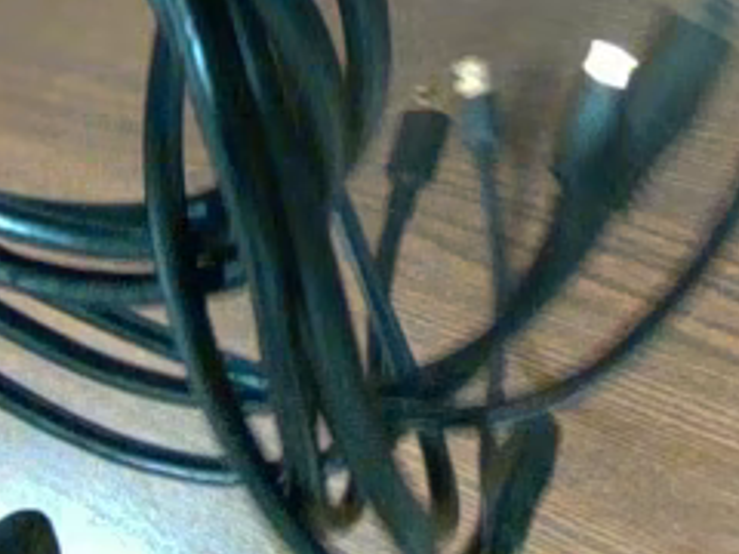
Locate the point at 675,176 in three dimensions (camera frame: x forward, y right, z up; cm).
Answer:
(33.4, 10.6, 3.4)

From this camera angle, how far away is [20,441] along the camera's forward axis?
43.5cm

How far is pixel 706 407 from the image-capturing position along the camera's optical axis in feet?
1.007

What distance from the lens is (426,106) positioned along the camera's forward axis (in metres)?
0.380

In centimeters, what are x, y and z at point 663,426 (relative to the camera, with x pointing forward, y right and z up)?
(31.2, 9.4, -4.7)

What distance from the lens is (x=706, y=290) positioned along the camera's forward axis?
1.042ft

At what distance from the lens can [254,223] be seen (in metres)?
0.125

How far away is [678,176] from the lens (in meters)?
0.333

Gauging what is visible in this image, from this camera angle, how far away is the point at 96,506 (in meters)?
0.407

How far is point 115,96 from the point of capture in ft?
1.550

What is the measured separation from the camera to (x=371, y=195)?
389mm

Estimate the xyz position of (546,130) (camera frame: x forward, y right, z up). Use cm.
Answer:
(36.2, 6.6, 5.4)

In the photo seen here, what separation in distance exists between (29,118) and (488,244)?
0.256 meters
